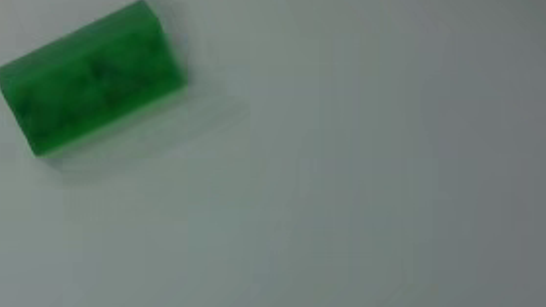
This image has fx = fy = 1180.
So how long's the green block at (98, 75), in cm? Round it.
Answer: 3
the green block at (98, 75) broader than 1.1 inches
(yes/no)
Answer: No
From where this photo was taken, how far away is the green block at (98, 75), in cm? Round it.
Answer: 22
